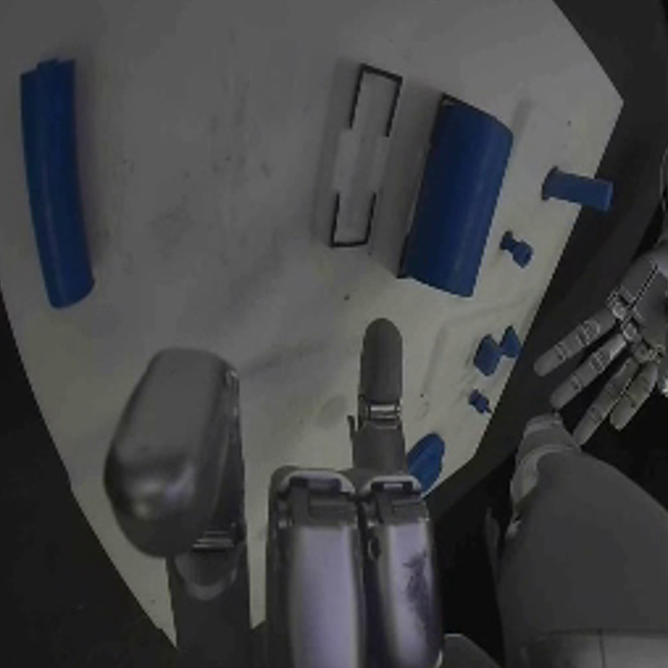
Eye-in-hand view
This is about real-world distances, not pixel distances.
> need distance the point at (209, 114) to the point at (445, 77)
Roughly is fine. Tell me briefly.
Approximately 10 centimeters.
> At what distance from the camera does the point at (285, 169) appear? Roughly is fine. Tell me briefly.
Roughly 13 centimeters from the viewpoint.
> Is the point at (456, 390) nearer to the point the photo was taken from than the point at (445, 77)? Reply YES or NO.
NO
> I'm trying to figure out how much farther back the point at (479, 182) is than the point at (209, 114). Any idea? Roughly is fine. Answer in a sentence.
The point at (479, 182) is farther by 3 centimeters.
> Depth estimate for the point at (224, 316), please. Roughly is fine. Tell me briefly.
14 centimeters, roughly.
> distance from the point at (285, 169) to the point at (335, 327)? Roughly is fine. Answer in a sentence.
It's about 7 centimeters.
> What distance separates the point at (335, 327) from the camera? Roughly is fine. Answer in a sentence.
Its depth is about 18 centimeters.
